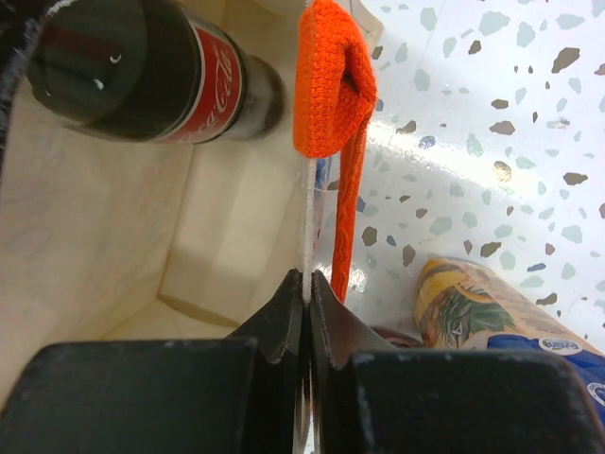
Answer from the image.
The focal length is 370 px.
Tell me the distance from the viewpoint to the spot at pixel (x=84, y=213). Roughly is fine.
About 0.23 meters.
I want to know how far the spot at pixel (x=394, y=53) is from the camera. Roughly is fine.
About 0.32 meters.
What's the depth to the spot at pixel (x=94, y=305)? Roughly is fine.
About 0.27 meters.
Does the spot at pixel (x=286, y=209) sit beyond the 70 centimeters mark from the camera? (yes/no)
No.
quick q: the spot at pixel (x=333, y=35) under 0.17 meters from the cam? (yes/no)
Yes.
